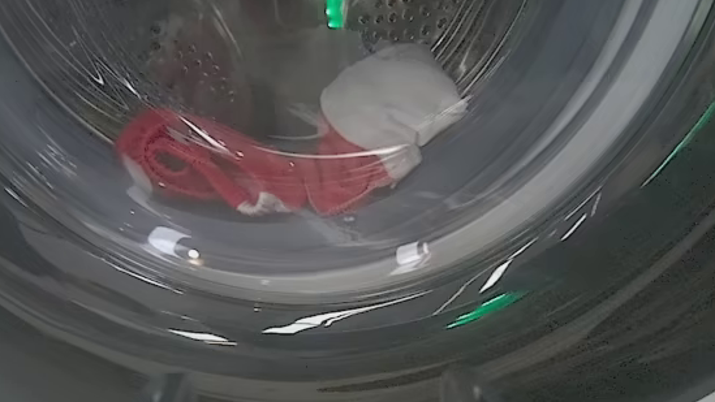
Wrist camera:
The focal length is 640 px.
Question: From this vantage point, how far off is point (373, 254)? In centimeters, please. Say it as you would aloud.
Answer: thirty-three centimetres

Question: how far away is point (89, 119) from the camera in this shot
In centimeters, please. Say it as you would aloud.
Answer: thirty-two centimetres

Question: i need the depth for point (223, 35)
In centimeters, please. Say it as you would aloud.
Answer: thirty-three centimetres

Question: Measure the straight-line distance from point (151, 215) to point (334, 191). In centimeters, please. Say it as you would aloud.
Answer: ten centimetres

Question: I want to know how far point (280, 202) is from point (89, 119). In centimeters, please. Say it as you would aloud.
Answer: eleven centimetres

